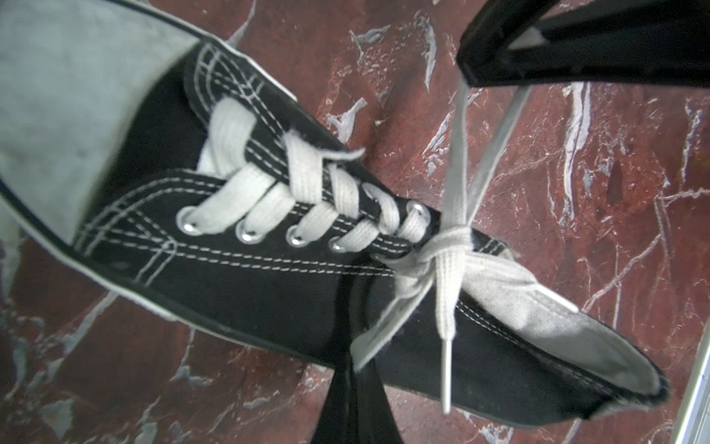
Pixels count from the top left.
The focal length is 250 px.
Locate a knot and estimate the distance from the camera (meters).
448,245, 0.079 m

